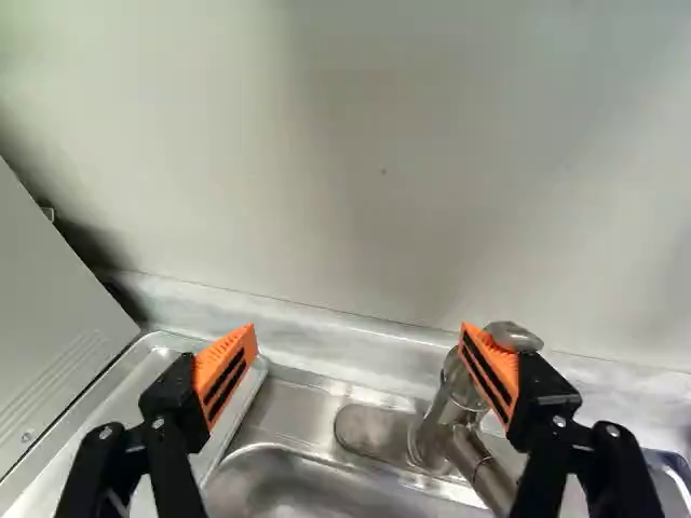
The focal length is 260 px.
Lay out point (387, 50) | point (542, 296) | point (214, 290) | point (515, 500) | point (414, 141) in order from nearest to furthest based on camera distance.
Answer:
point (515, 500) < point (387, 50) < point (414, 141) < point (542, 296) < point (214, 290)

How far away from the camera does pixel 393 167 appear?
22.3 centimetres

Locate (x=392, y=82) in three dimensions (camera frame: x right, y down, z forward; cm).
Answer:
(2.6, -13.8, 18.5)

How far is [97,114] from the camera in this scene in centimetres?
25.7

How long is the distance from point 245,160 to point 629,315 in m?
0.419

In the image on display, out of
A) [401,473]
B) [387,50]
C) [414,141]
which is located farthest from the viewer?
[401,473]

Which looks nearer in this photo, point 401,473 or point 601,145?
point 601,145

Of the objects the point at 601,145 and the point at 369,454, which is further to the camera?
the point at 369,454

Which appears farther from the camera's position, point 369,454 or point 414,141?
point 369,454

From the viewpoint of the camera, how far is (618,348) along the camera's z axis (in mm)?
287

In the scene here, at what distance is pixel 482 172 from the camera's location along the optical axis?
0.209m

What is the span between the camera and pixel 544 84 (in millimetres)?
165

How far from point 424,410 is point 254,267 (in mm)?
302

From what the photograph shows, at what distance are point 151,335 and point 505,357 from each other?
512 mm

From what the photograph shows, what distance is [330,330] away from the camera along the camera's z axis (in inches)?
14.14

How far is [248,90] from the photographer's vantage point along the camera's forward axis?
0.210 meters

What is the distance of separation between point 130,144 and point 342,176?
23.7 centimetres

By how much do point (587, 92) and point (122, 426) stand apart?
31.5 centimetres

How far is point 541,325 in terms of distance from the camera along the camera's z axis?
0.967ft

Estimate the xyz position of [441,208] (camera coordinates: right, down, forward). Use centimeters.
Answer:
(7.8, -5.9, 23.6)

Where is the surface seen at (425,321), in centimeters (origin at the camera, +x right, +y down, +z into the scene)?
(9.0, 6.3, 33.6)

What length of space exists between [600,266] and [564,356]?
13.5cm

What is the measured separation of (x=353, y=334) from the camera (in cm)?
35.3
